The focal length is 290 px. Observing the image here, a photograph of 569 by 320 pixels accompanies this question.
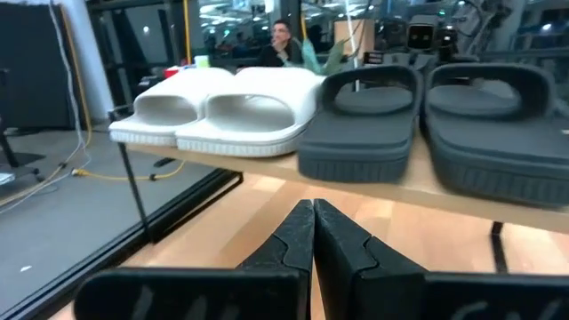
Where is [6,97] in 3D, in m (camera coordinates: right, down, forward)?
(-3.438, -0.804, 3.498)

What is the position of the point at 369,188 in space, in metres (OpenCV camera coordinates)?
(0.056, 0.018, 0.195)

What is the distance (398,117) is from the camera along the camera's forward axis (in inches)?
9.02

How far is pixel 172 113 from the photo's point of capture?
11.82 inches

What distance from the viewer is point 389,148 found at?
0.178 metres

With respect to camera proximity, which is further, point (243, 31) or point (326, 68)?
point (243, 31)

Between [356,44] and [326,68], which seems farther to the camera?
[356,44]

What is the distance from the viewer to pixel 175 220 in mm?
433

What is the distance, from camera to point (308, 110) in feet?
0.859

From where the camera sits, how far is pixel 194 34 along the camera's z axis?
135.61 inches

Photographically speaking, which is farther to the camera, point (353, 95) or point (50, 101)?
point (50, 101)

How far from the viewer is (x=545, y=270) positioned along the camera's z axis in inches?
11.93

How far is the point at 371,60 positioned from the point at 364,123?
0.382 m

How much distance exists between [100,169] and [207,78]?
321.0 centimetres

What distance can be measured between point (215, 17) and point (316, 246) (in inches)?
151.61

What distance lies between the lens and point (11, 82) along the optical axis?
3.485 metres

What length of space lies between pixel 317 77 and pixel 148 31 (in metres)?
4.314
